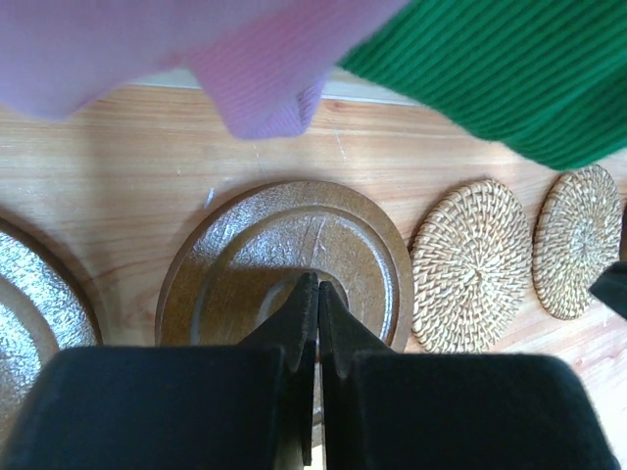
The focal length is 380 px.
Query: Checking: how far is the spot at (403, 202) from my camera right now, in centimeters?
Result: 17.8 centimeters
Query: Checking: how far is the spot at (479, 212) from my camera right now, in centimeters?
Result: 19.8 centimeters
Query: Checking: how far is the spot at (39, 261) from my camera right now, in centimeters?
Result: 10.4 centimeters
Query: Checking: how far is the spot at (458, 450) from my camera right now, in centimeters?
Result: 2.9 centimeters
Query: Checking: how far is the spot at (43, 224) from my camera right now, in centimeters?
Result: 11.0 centimeters
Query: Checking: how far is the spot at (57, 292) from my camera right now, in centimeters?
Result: 10.6 centimeters
